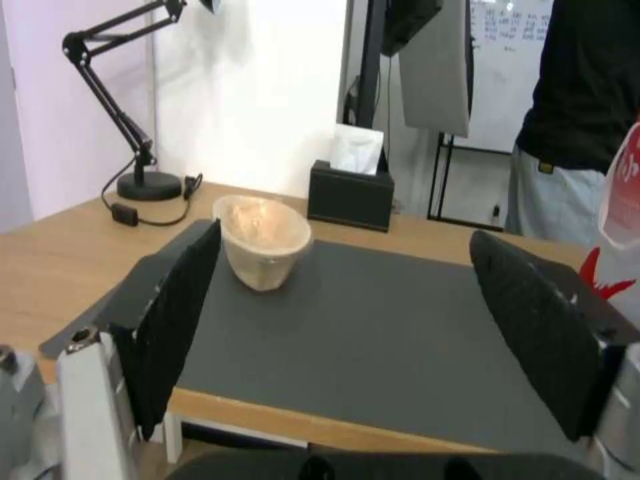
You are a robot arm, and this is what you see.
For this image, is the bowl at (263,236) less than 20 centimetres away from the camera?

no

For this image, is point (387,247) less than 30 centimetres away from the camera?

no

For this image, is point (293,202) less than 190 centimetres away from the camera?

yes

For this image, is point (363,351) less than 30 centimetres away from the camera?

no

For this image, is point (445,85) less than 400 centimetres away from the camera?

yes

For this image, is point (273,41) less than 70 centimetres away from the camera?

no

